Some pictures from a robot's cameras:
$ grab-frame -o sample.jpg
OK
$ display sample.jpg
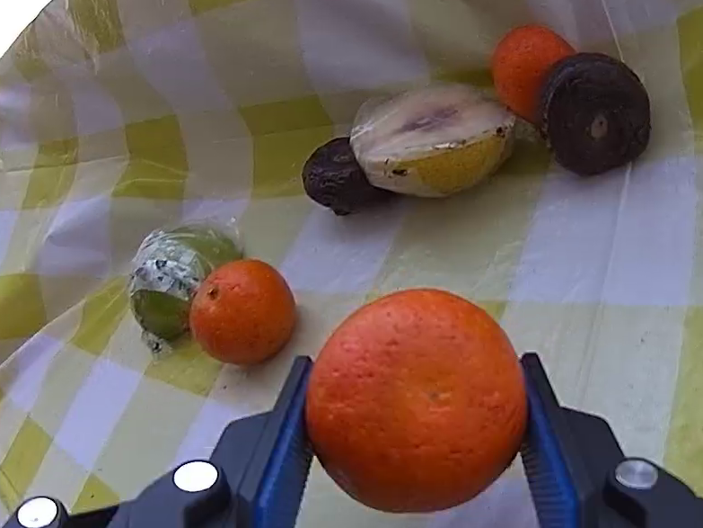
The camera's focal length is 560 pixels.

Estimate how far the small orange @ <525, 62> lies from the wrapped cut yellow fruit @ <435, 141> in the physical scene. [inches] 1.7 in
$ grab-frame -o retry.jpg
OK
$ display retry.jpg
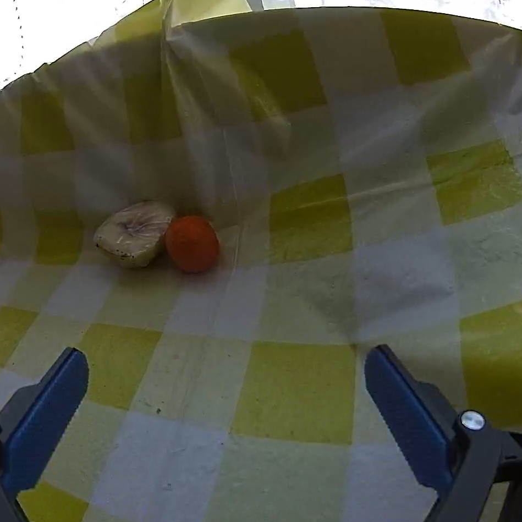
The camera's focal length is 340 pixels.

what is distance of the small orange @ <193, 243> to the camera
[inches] 8.7 in
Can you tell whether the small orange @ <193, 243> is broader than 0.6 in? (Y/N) Y
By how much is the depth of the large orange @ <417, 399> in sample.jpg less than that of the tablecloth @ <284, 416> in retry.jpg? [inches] 2.2 in
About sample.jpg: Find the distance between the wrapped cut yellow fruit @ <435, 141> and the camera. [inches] 7.7 in
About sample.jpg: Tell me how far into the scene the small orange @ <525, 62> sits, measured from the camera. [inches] 7.4 in
